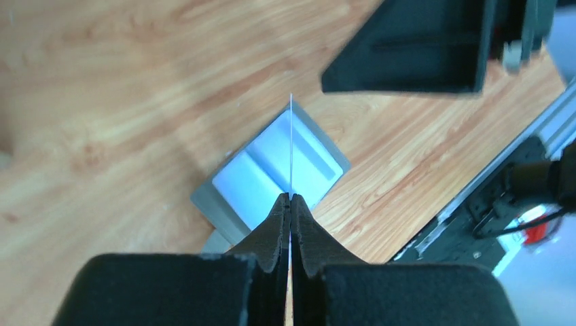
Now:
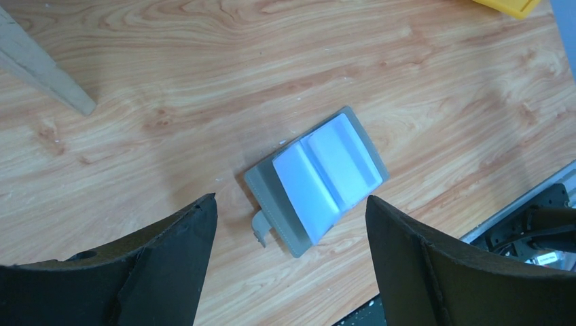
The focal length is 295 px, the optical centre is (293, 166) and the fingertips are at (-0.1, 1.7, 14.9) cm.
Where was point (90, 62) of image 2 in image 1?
out of view
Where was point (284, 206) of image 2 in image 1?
[237, 221]
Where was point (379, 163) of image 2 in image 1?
[337, 154]
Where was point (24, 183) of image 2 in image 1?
out of view
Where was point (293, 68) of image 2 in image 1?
[226, 73]
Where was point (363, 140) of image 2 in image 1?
[316, 133]
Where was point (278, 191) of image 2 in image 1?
[227, 208]
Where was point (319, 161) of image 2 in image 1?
[270, 166]
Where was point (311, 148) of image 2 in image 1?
[258, 155]
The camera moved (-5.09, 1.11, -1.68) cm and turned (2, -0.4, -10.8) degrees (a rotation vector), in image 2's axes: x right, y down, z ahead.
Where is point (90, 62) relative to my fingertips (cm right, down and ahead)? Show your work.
Match in image 1: out of view, so can't triangulate
Depth by eye ~ 26.2 cm
Right of the camera ~ -18.3 cm
Down from the camera ~ -9.4 cm
Offset = (right, down, depth) - fingertips = (-18.3, -9.4, 26.2) - (-0.1, 1.7, 14.9) = (-18.2, -11.1, 11.3) cm
Between the fingers? no
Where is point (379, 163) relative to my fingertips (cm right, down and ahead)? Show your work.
Match in image 1: (337, 154)
Lens distortion: small
Corrected for the turn = (337, 154) rotated by (-2, 0.4, 10.8) degrees = (340, 173)
Shift in x = 340 - 379 = -39 px
Pixels from centre = 340 - 293 = 47 px
Depth = (focal length * move right - pixels from centre * move ahead) / shift = (295 * (-5.09) - 47 * (-1.68)) / (-39) = (-1501.55 - (-78.96)) / (-39) = -1422.59 / (-39) = 36.5 cm
Right of the camera = (x - centre x) * depth / focal length = (379 - 293) * 36.5 / 295 = 10.6 cm
Down from the camera = (y - centre y) * depth / focal length = (163 - 166) * 36.5 / 295 = -0.4 cm
Offset = (right, down, depth) - fingertips = (10.6, -0.4, 36.5) - (-0.1, 1.7, 14.9) = (10.7, -2.1, 21.6) cm
Between the fingers? no
